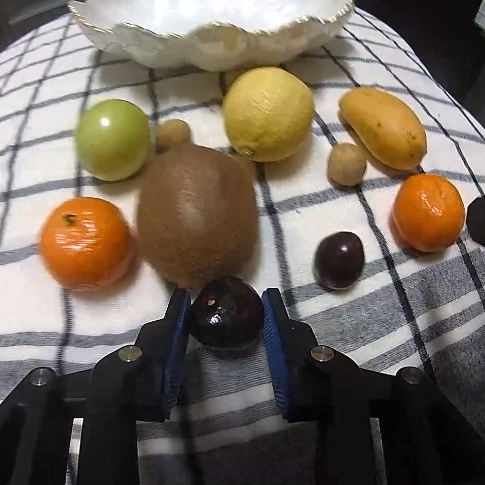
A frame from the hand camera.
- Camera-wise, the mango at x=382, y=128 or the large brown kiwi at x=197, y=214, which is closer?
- The large brown kiwi
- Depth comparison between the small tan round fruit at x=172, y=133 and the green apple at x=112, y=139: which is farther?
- The small tan round fruit
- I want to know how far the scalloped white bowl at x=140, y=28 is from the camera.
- 167 mm
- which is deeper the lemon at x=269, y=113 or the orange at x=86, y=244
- The lemon
